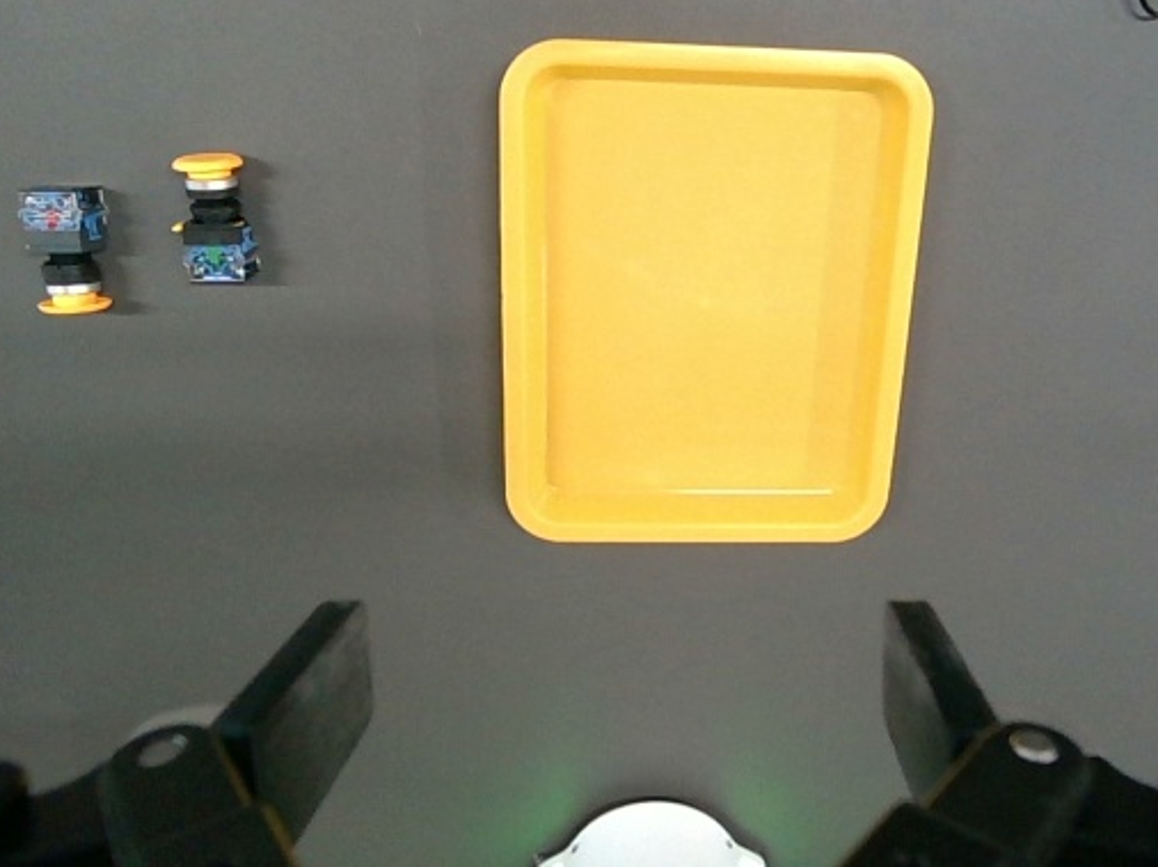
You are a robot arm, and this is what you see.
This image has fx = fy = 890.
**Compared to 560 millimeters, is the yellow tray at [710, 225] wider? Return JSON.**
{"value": false}

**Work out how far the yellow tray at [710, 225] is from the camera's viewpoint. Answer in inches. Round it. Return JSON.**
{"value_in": 23}

